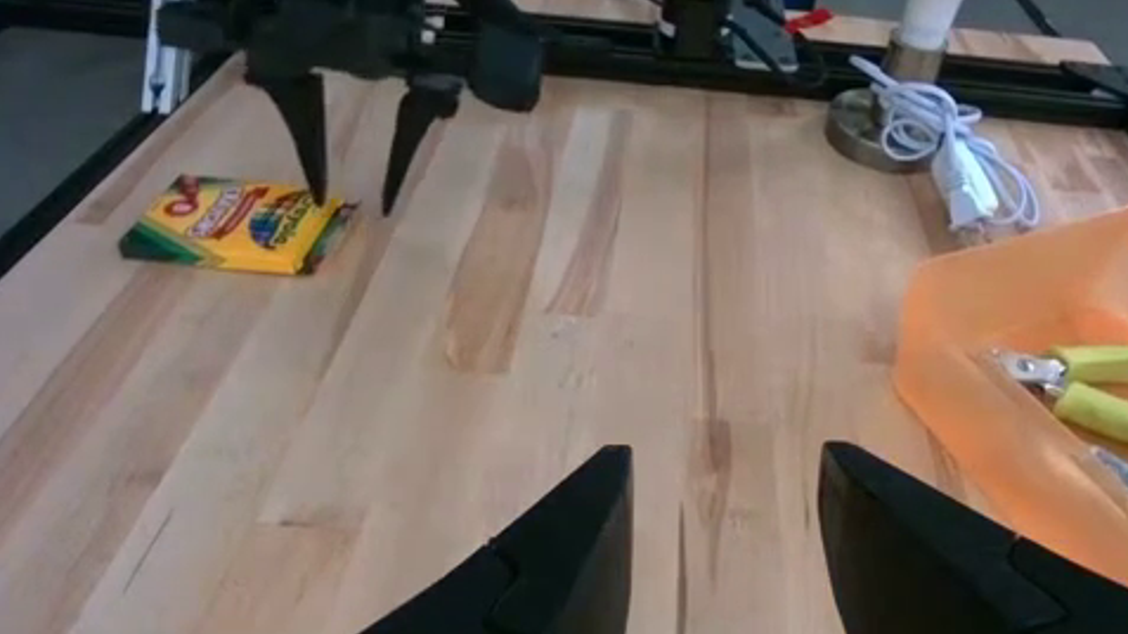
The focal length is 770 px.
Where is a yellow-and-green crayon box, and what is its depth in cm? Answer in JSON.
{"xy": [232, 225], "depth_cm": 43.0}
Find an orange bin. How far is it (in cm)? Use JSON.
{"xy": [1126, 277], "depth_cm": 43.6}
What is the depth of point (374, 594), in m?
0.296
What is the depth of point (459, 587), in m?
0.067
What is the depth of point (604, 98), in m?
0.594
